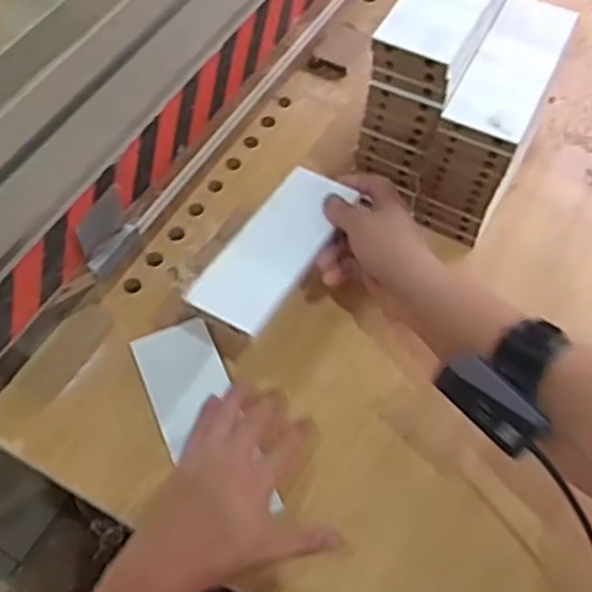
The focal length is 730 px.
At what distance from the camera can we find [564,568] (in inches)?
19.61

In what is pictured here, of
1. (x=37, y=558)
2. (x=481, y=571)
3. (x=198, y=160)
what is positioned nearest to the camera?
(x=481, y=571)

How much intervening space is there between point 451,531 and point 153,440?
0.228 m

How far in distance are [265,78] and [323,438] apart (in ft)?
1.105

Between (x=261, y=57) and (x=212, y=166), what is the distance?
107 mm

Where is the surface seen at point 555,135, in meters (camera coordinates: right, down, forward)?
(0.256, -0.159, 0.721)

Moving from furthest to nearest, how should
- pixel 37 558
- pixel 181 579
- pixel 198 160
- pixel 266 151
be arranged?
pixel 37 558
pixel 266 151
pixel 198 160
pixel 181 579

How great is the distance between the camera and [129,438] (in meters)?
0.550

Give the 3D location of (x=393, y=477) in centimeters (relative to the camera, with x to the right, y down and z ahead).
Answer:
(7.1, 13.3, 52.8)

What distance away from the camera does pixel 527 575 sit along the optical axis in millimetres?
494

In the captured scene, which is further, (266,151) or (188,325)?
(266,151)

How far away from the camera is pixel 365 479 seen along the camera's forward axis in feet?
1.729

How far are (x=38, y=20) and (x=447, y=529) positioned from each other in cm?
42.1

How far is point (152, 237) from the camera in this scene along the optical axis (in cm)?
64.5

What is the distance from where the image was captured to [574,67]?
754 mm

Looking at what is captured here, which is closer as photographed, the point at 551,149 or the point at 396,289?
the point at 396,289

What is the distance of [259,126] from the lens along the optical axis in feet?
2.353

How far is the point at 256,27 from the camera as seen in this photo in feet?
2.064

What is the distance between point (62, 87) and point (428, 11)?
26.5 cm

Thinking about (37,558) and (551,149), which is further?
(37,558)

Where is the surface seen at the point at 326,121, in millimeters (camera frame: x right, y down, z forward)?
(31, -174, 731)

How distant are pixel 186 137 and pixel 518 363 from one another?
12.70 inches

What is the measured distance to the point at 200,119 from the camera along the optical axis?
2.013ft
